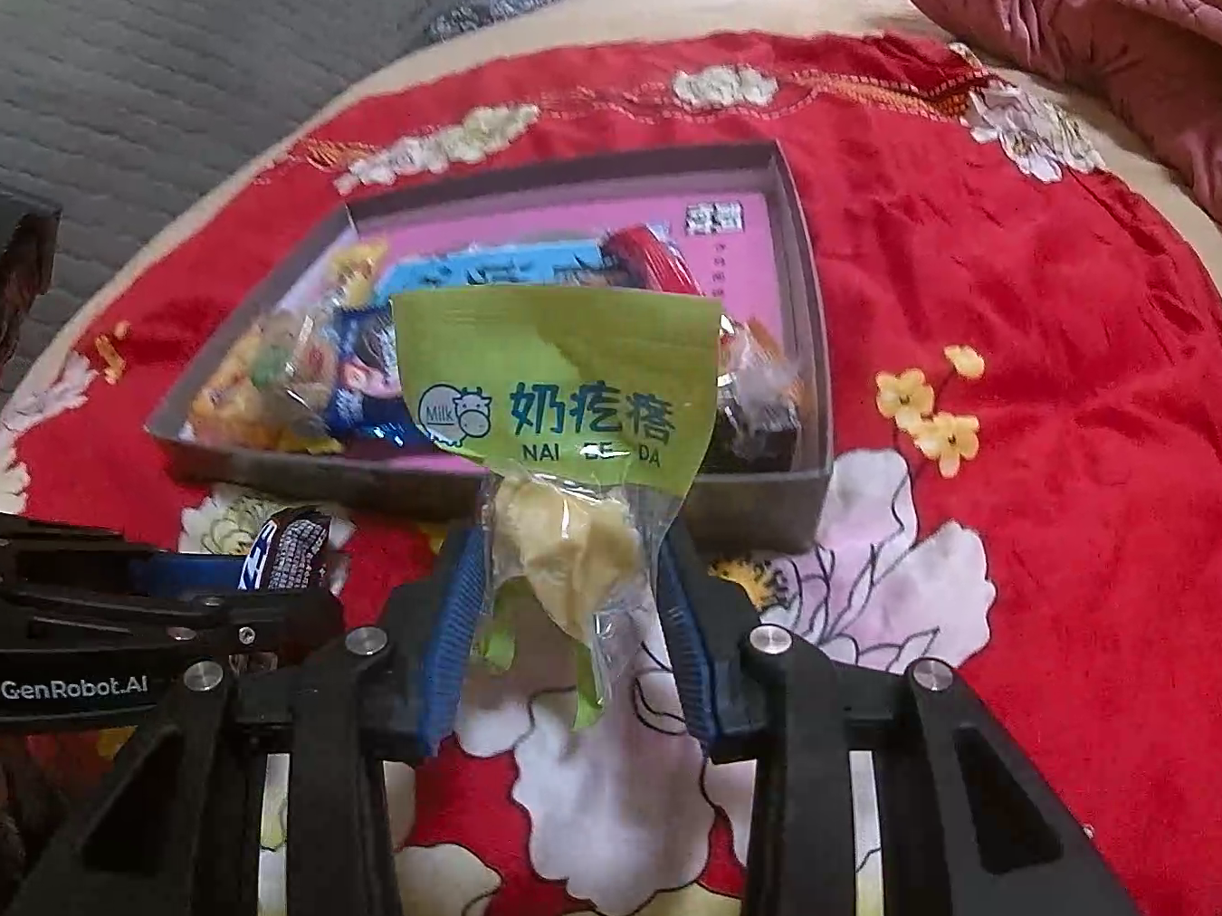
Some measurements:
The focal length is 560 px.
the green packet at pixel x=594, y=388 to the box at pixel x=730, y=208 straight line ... 21 centimeters
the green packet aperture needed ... 4 centimeters
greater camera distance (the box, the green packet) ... the box
